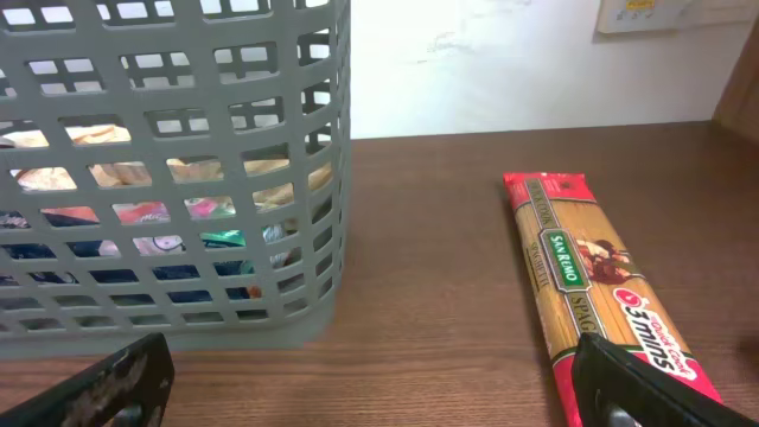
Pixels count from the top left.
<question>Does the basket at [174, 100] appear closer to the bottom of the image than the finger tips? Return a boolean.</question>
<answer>False</answer>
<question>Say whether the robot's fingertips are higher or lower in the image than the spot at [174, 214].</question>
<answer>Lower</answer>
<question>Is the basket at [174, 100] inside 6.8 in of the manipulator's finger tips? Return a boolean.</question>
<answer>True</answer>
